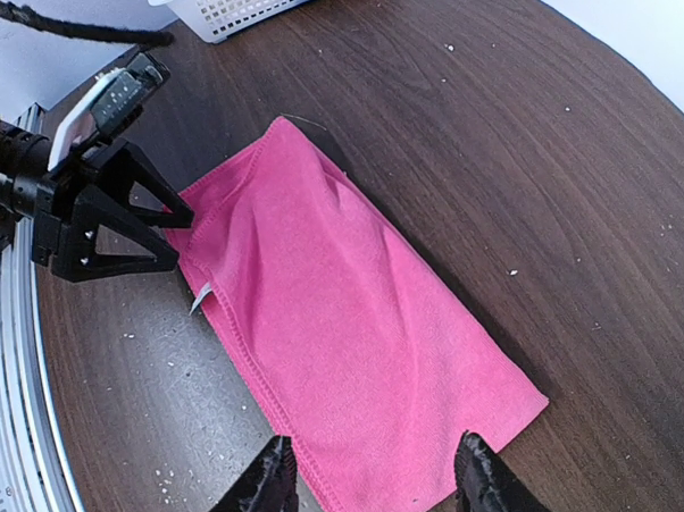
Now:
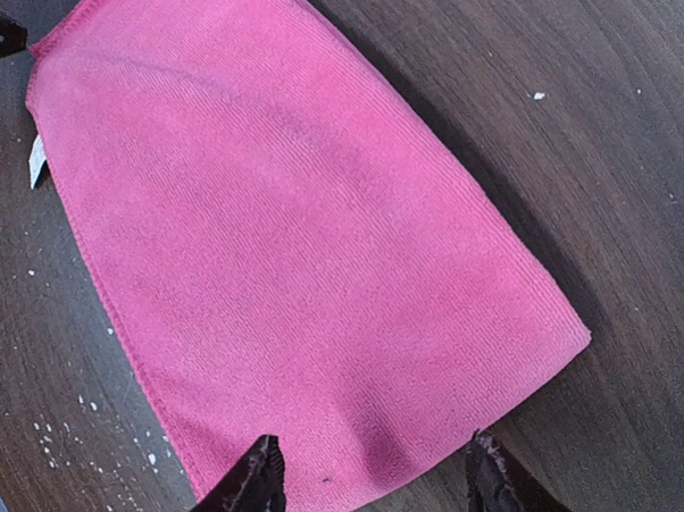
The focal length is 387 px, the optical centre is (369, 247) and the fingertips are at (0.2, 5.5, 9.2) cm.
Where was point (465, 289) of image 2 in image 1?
[478, 382]
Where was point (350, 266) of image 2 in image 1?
[420, 376]
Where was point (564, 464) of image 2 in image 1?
[532, 486]
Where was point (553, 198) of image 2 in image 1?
[519, 332]
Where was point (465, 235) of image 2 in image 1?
[477, 355]
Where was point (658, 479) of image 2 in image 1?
[599, 499]
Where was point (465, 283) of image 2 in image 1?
[477, 379]
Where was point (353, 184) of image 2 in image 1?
[418, 330]
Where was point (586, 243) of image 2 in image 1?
[539, 357]
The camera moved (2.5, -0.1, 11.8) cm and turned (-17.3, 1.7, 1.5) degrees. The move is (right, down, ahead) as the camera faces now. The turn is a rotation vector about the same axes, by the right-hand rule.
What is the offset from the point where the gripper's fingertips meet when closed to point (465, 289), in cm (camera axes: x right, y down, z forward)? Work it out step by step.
In image 1: (478, 382)
Lens distortion: too large to triangulate
Estimated depth ≈ 11.5 cm
Right of the camera = (x - centre x) * depth / focal length = (465 - 369) * 11.5 / 387 = 2.9 cm
Down from the camera = (y - centre y) * depth / focal length = (289 - 247) * 11.5 / 387 = 1.2 cm
Offset = (right, down, depth) - fingertips = (2.9, 1.2, 11.5) - (0.2, 5.5, 9.2) = (2.7, -4.3, 2.3) cm
If I closed now, would that point be between the fingertips? no
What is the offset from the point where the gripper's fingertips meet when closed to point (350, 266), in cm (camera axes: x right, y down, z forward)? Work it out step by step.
In image 1: (420, 376)
Lens distortion: too large to triangulate
Estimated depth ≈ 12.3 cm
Right of the camera = (x - centre x) * depth / focal length = (350 - 369) * 12.3 / 387 = -0.6 cm
Down from the camera = (y - centre y) * depth / focal length = (266 - 247) * 12.3 / 387 = 0.6 cm
Offset = (right, down, depth) - fingertips = (-0.6, 0.6, 12.3) - (0.2, 5.5, 9.2) = (-0.8, -4.9, 3.1) cm
If I closed now, would that point be between the fingertips? no
